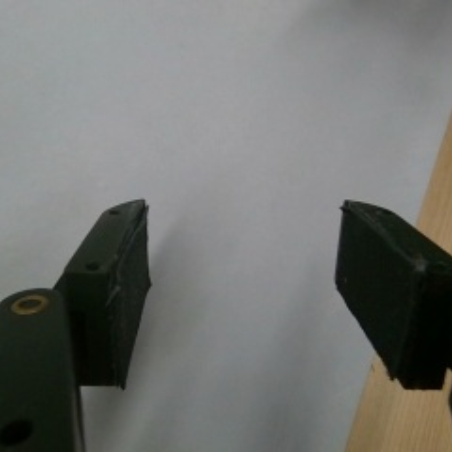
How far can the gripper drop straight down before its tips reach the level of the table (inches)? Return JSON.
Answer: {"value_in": 1.3}
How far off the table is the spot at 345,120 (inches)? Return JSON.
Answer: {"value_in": 0.0}
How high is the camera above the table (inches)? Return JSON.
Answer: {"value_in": 5.4}
